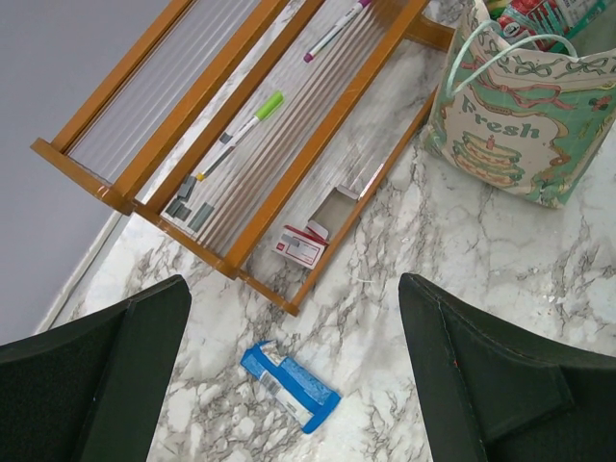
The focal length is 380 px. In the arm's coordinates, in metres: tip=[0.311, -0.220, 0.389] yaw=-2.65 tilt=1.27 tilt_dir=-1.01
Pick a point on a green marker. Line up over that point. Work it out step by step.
Green marker: pixel (269, 105)
Going straight down, the gripper lands at: (367, 355)
Error right in the picture: about -0.083 m
Error up in the picture: about 0.269 m
Picture right, in the arm's axes = (cos(yaw), sin(yaw)) = (cos(-2.65), sin(-2.65)) = (-0.882, -0.472)
Picture up, in the arm's axes = (-sin(yaw), cos(yaw)) = (0.472, -0.882)
Move = error right * picture right + error up * picture up = -0.083 * (-0.882, -0.472) + 0.269 * (0.472, -0.882) = (0.200, -0.198) m
Goal = tip + move = (0.311, -0.220) + (0.200, -0.198) = (0.511, -0.418) m
Length of the move = sqrt(0.200^2 + (-0.198)^2) = 0.281 m
Lined up already (within 0.02 m)? 0.281 >= 0.02, so no
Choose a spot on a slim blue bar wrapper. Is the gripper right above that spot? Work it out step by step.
Slim blue bar wrapper: pixel (289, 385)
Going straight down, the gripper lands at: (367, 355)
Error right in the picture: about -0.098 m
Error up in the picture: about -0.035 m
Picture right, in the arm's axes = (cos(yaw), sin(yaw)) = (cos(-2.65), sin(-2.65)) = (-0.882, -0.472)
Picture up, in the arm's axes = (-sin(yaw), cos(yaw)) = (0.472, -0.882)
Move = error right * picture right + error up * picture up = -0.098 * (-0.882, -0.472) + (-0.035) * (0.472, -0.882) = (0.070, 0.077) m
Goal = tip + move = (0.311, -0.220) + (0.070, 0.077) = (0.381, -0.143) m
Length of the move = sqrt(0.070^2 + 0.077^2) = 0.104 m
Lined up (within 0.02 m)? 0.104 >= 0.02, so no
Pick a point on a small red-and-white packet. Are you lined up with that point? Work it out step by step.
Small red-and-white packet: pixel (300, 245)
Going straight down, the gripper lands at: (367, 355)
Error right in the picture: about -0.080 m
Error up in the picture: about 0.146 m
Picture right, in the arm's axes = (cos(yaw), sin(yaw)) = (cos(-2.65), sin(-2.65)) = (-0.882, -0.472)
Picture up, in the arm's axes = (-sin(yaw), cos(yaw)) = (0.472, -0.882)
Move = error right * picture right + error up * picture up = -0.080 * (-0.882, -0.472) + 0.146 * (0.472, -0.882) = (0.139, -0.091) m
Goal = tip + move = (0.311, -0.220) + (0.139, -0.091) = (0.450, -0.311) m
Length of the move = sqrt(0.139^2 + (-0.091)^2) = 0.166 m
Lined up (within 0.02 m)? 0.166 >= 0.02, so no
